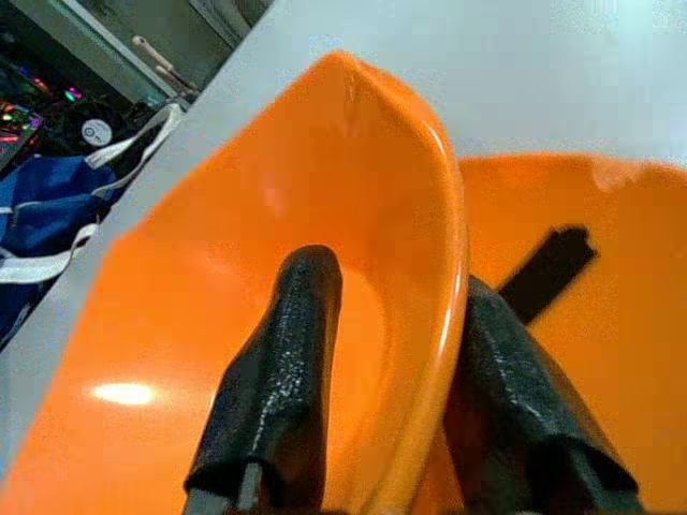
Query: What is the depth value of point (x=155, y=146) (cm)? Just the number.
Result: 65.0
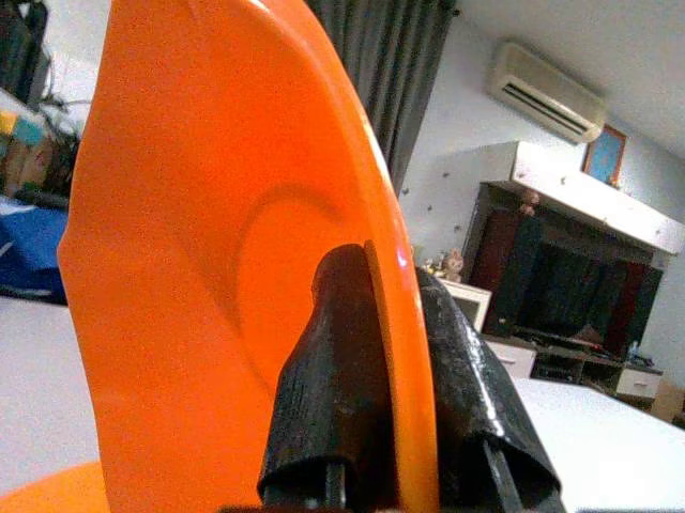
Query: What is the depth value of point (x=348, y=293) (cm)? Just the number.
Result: 6.8
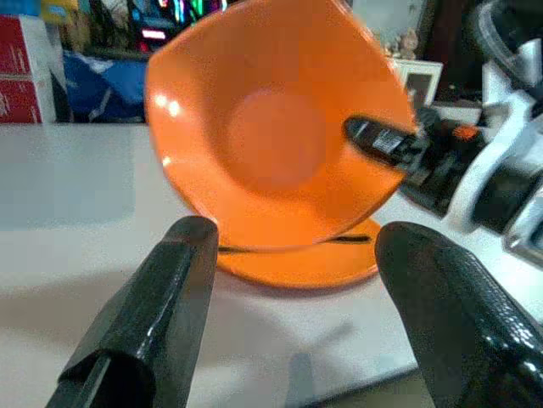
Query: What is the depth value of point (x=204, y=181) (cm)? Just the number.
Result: 26.6
